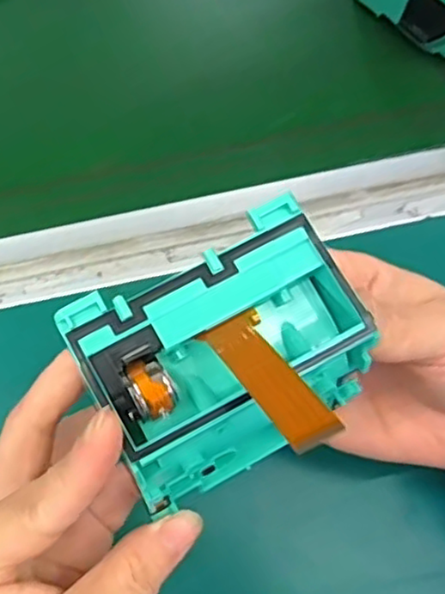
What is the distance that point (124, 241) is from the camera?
324 mm

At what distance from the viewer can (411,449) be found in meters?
0.251

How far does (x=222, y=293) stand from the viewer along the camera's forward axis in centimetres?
17.7

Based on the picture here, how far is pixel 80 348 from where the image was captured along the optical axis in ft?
0.544

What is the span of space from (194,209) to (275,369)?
184mm

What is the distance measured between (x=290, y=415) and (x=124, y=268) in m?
0.182

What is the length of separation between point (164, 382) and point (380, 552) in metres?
0.215

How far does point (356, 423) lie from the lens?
253 mm

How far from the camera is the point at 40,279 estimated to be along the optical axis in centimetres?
31.2

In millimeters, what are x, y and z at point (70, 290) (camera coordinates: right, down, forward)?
(-74, -3, 313)

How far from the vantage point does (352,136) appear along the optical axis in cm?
36.7

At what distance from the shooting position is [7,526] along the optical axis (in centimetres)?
16.9

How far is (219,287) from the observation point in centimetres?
17.6

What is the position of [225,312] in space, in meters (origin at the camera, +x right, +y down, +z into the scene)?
(0.000, 0.004, 0.176)

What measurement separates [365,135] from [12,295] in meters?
0.201

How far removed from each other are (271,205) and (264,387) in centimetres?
5.1

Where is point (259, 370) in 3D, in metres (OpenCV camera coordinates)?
(0.008, 0.017, 0.164)
